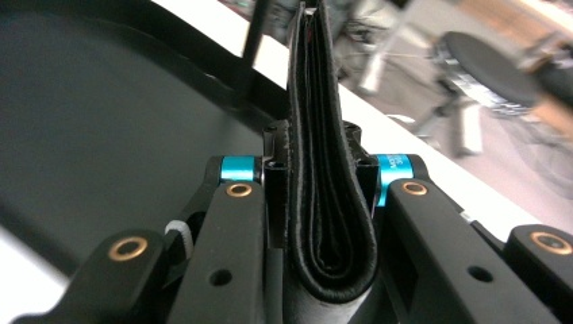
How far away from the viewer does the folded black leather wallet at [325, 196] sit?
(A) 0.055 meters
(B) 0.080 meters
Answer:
B
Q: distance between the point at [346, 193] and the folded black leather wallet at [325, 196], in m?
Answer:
0.006 meters.
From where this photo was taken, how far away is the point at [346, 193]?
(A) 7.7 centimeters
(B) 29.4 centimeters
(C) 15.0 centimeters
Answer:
A
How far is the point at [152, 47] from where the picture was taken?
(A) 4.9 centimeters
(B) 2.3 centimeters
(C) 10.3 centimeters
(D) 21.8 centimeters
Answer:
D
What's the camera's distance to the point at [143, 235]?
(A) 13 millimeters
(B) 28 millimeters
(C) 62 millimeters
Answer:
C
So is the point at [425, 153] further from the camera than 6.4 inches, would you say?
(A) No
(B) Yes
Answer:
B
